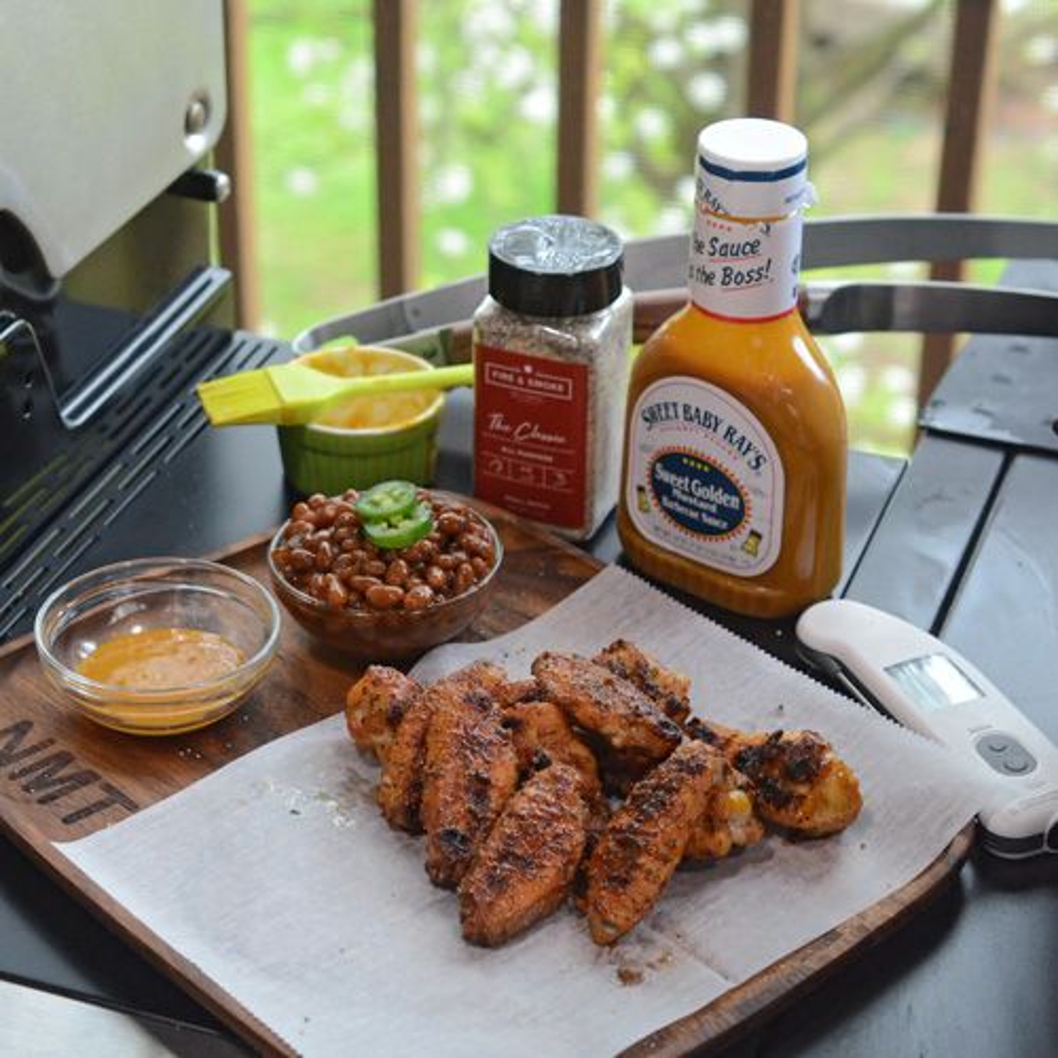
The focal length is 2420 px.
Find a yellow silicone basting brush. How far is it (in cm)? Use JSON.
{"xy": [309, 392], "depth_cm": 104.1}
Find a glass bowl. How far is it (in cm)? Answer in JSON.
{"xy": [166, 621], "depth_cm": 97.8}
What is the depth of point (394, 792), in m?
0.869
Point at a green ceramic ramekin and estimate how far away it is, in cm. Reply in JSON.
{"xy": [367, 445], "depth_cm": 104.2}
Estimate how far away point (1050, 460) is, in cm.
110.2
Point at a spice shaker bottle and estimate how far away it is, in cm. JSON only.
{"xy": [551, 373], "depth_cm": 100.2}
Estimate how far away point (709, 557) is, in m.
0.994
